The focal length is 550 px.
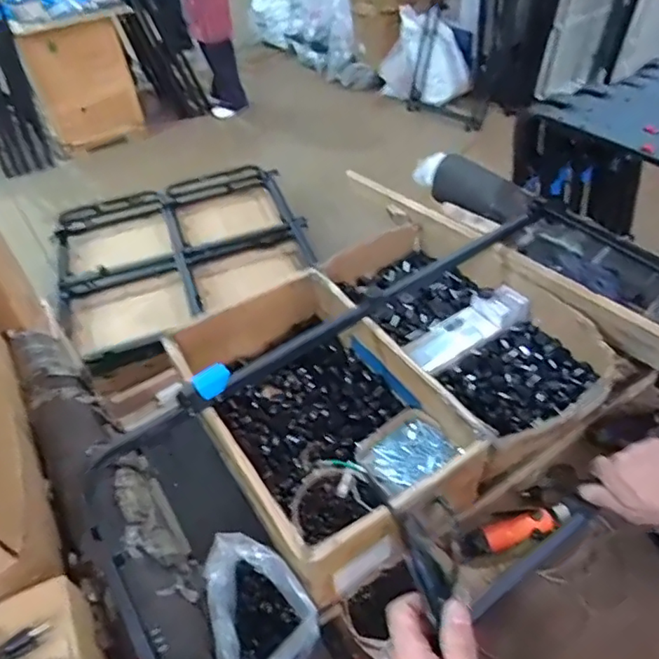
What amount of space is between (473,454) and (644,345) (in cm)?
42.9

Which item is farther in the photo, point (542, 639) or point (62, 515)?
point (542, 639)

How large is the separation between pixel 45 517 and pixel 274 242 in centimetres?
183.9

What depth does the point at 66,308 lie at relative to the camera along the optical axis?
2.195 m

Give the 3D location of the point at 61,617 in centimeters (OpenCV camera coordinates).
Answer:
(-30.0, 32.3, 61.5)

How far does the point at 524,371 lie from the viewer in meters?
1.088

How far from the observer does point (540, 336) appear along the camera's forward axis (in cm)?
112.5

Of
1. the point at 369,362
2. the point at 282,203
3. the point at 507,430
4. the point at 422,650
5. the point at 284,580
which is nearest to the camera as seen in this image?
the point at 422,650

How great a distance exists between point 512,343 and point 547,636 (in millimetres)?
792

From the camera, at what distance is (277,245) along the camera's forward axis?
96.71 inches

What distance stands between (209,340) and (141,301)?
1.251 meters

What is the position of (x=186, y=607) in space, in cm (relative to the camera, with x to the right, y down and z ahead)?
(-18.4, 35.7, 70.7)

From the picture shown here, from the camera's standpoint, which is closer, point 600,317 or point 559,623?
point 600,317

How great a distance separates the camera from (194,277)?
7.606ft

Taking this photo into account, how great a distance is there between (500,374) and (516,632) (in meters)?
0.752

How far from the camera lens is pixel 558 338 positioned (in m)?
1.112

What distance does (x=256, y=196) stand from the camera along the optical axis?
2.750 m

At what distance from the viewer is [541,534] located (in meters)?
0.910

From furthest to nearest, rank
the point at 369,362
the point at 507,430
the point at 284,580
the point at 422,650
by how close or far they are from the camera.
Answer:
the point at 369,362
the point at 507,430
the point at 284,580
the point at 422,650

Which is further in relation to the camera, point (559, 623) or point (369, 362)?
point (559, 623)

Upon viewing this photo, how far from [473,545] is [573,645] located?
678 millimetres

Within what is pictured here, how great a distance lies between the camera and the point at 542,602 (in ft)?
4.499

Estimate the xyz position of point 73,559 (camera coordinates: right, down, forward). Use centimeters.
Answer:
(-33.8, 30.5, 72.8)
